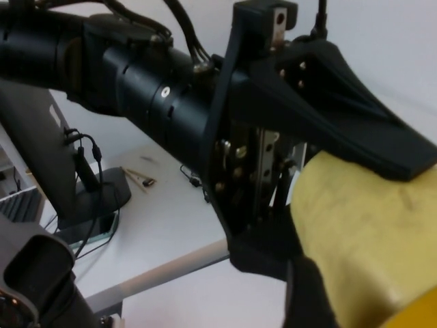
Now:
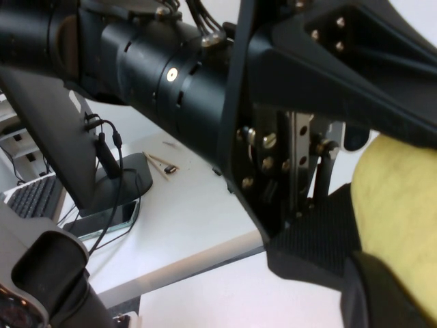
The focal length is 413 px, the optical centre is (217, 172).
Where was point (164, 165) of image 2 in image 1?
[142, 179]
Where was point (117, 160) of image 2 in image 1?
[96, 174]
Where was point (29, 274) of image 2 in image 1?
[20, 274]
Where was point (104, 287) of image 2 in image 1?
[87, 293]
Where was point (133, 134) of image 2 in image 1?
[111, 150]
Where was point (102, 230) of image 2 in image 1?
[82, 241]
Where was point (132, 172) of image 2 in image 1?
[111, 186]
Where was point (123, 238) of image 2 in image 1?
[103, 248]
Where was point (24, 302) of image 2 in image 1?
[15, 301]
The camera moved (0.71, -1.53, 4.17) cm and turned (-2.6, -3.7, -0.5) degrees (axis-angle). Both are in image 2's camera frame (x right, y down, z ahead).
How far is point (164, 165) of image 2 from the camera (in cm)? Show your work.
In image 1: (142, 179)
Lens distortion: small
With the camera's turn undone = (142, 179) rotated by (2.6, 3.7, 0.5) degrees = (169, 160)
Shift in x = 169 − 164 = 5 px, too small to triangulate
Depth ≈ 94.4 cm
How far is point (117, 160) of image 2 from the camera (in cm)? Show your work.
In image 1: (96, 174)
Lens distortion: small
With the camera's turn undone = (96, 174) rotated by (2.6, 3.7, 0.5) degrees = (124, 154)
Shift in x = 124 − 117 = 7 px, too small to triangulate
Depth ≈ 99.3 cm
